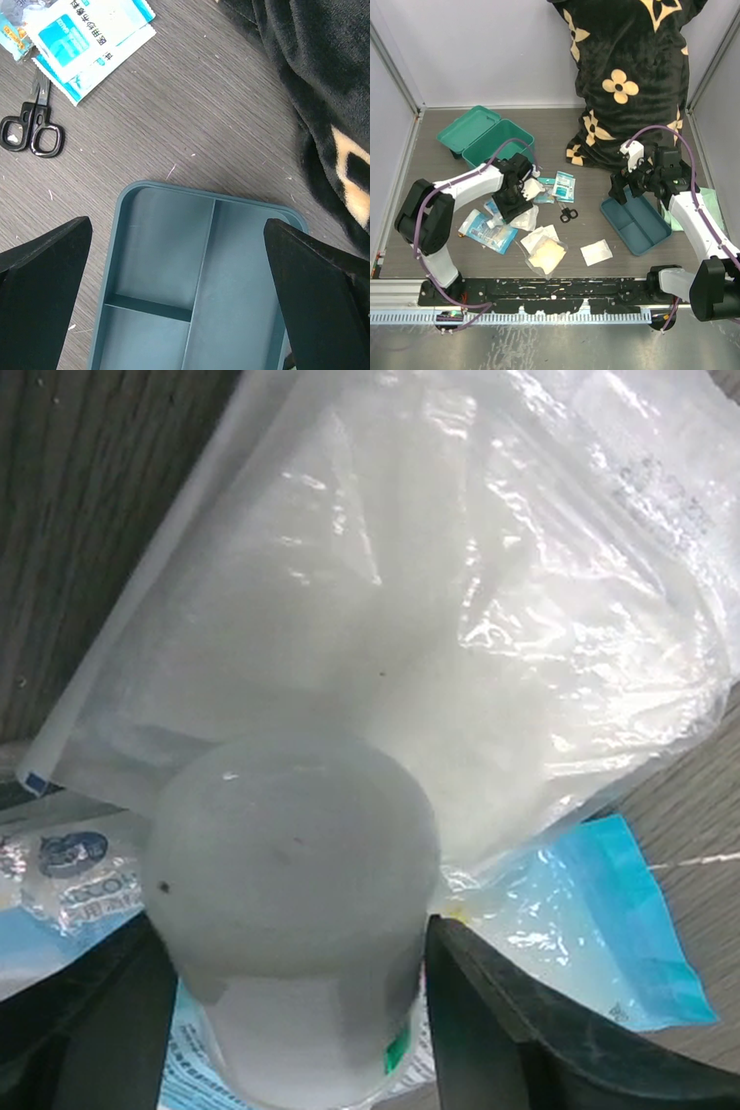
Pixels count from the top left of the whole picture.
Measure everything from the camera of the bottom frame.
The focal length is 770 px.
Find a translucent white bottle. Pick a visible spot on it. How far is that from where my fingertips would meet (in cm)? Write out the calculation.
Where the fingertips would meet: pixel (298, 925), depth ~ 14.9 cm
Translucent white bottle: pixel (290, 854), depth ~ 11.3 cm
Ahead = object depth - fingertip depth = 11.3 - 14.9 = -3.6 cm
Right of the fingertips ~ -0.1 cm
Down from the fingertips ~ -1.4 cm
Straight-line distance = sqrt(ahead**2 + right**2 + down**2) = sqrt((-3.6)**2 + (-0.1)**2 + (-1.4)**2) = 3.9 cm
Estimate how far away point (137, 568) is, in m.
0.12
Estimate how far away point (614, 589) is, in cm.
11.5
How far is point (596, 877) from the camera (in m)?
0.16
